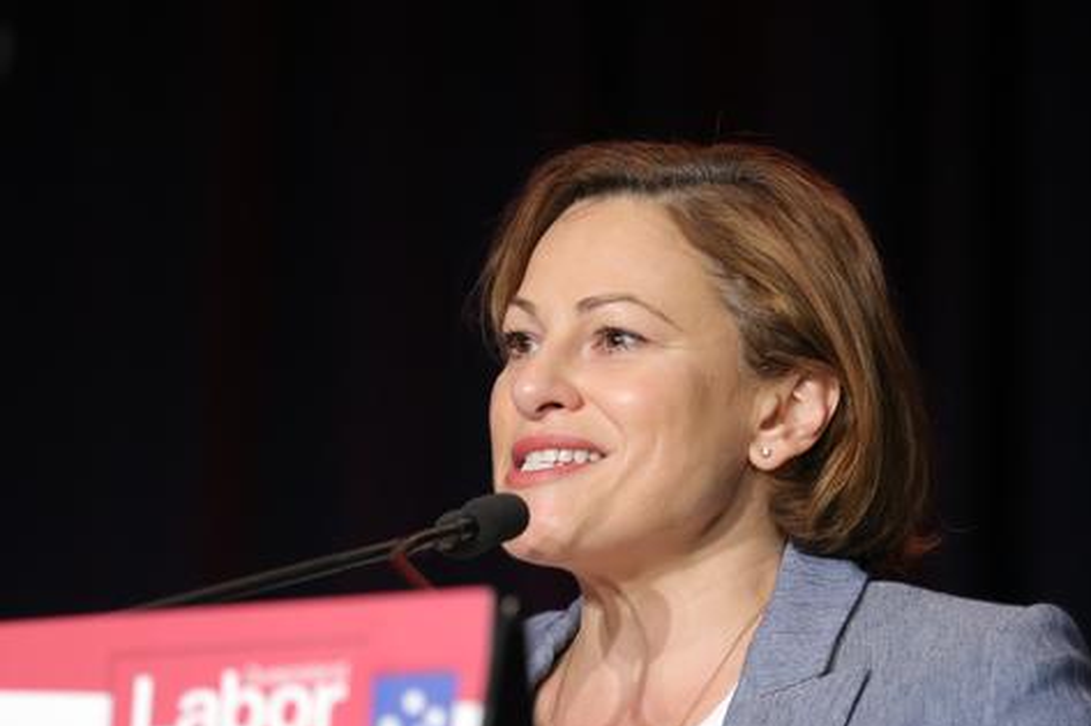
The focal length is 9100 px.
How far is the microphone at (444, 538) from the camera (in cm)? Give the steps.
Opposite edges: (138, 608), (509, 493)
Real span parallel to the image plane ≈ 19.1 cm
Span in pixels = √((509 - 138)² + (608 - 493)²) = 388 px
Depth = focal length · real span / span in pixels = 9100 · 19.1 / 388 = 448.0 cm
